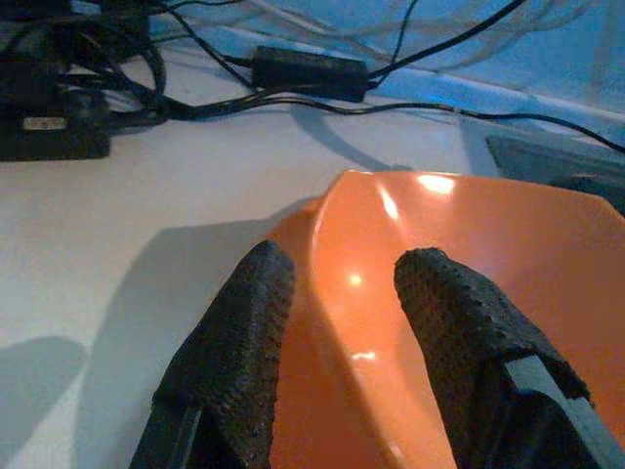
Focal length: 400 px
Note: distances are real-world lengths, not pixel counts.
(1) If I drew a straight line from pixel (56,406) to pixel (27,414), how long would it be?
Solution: 0.009 m
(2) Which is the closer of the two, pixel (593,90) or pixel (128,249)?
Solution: pixel (128,249)
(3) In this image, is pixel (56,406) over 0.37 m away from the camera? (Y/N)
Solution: N
